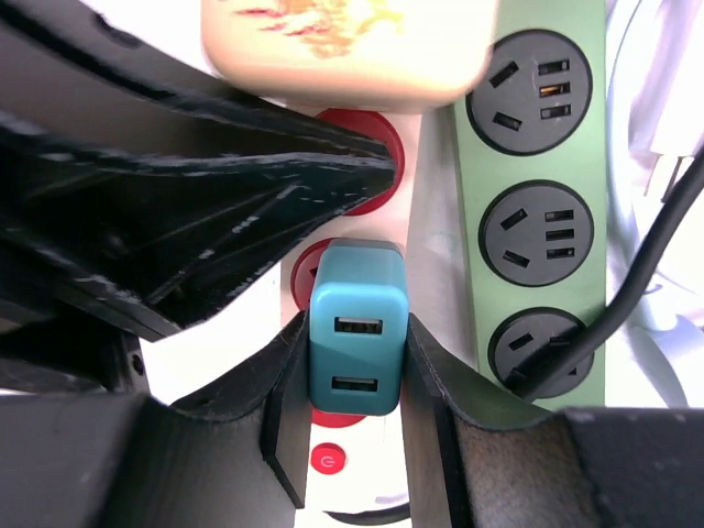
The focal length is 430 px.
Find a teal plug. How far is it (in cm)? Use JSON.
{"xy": [358, 316], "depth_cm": 11.9}
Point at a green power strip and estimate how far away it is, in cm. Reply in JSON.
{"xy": [531, 151], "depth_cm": 13.8}
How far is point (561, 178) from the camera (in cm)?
14.1
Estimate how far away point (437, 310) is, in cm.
19.1
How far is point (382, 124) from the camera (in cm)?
13.6
